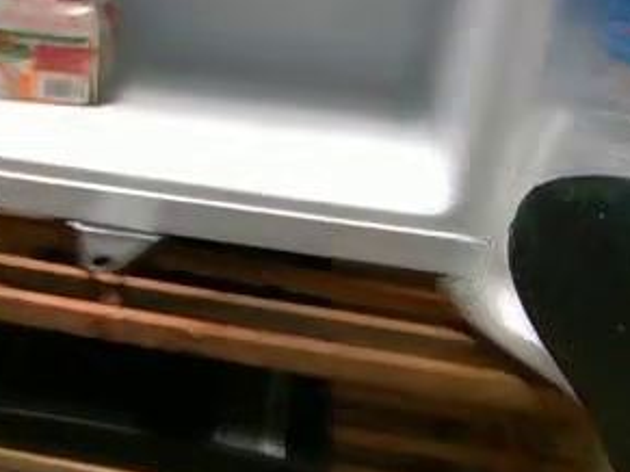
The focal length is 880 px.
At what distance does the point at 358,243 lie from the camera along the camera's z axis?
469 millimetres

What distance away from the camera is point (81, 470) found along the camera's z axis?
1.919 ft

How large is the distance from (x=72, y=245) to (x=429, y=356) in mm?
199

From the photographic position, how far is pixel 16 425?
0.590m

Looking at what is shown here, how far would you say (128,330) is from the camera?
426 millimetres

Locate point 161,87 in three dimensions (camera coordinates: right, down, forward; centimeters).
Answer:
(-10.1, -9.8, 56.3)

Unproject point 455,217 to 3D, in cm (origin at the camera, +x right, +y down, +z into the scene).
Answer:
(7.1, -1.1, 46.5)

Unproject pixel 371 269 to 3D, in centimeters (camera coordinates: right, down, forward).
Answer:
(2.8, 1.7, 48.2)

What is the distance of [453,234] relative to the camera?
466 millimetres

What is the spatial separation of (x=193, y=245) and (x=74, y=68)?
13.4 centimetres

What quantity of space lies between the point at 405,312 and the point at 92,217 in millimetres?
174

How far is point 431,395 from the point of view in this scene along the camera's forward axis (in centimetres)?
43.5

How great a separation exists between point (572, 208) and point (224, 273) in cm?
38.7

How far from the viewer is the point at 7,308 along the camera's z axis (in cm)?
42.8

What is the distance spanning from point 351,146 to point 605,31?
0.278 meters

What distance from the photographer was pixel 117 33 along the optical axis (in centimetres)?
58.3

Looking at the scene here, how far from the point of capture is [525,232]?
106mm
